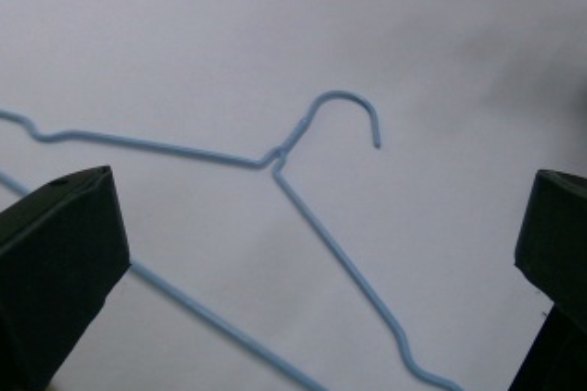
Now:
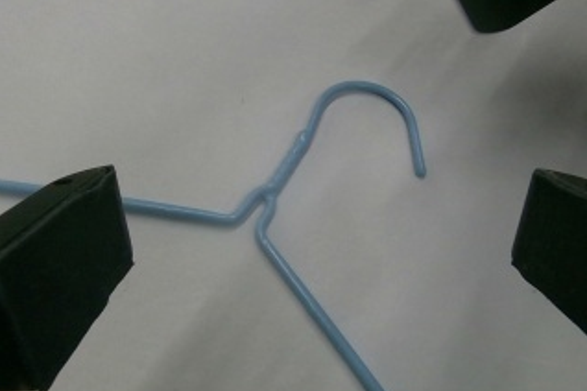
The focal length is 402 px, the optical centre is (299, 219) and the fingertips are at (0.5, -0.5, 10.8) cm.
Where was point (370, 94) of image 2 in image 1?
[348, 100]
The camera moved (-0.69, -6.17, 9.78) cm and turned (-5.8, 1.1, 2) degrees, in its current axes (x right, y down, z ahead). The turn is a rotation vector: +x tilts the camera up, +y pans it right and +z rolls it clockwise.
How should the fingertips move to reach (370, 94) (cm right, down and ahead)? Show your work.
Same point in image 1: (348, 100)
Lens distortion: small
Corrected for the turn = (348, 100) rotated by (5.8, -1.1, -2) degrees = (337, 53)
Shift in y = 53 - 94 = -41 px
Pixels from centre = 53 - 219 = -166 px
Depth = (focal length · move down - pixels from centre · move ahead) / shift = (402 · (-6.17) - (-166) · 9.78) / (-41) = (-2480.34 - (-1623.48)) / (-41) = -856.86 / (-41) = 20.9 cm
Right of the camera = (x - centre x) · depth / focal length = (370 - 299) · 20.9 / 402 = 3.7 cm
Down from the camera = (y - centre y) · depth / focal length = (94 - 219) · 20.9 / 402 = -6.5 cm
From the fingertips = (right, down, depth) - fingertips = (3.7, -6.5, 20.9) - (0.5, -0.5, 10.8) = (3.2, -6.0, 10.1) cm
Between the fingers? no
